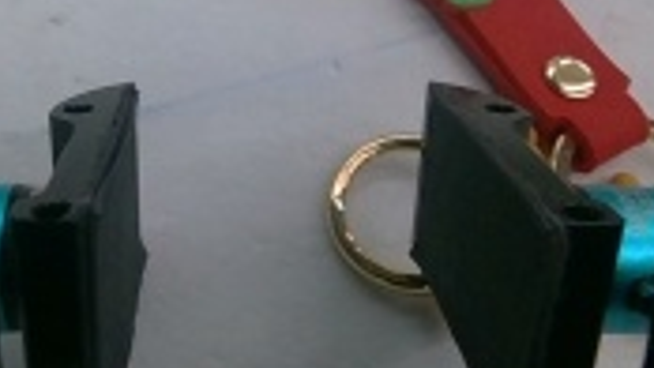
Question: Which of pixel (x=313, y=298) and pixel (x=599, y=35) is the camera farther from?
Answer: Pixel (x=599, y=35)

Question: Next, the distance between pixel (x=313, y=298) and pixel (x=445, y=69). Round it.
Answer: 5 cm

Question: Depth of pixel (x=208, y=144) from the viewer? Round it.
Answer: 12 cm

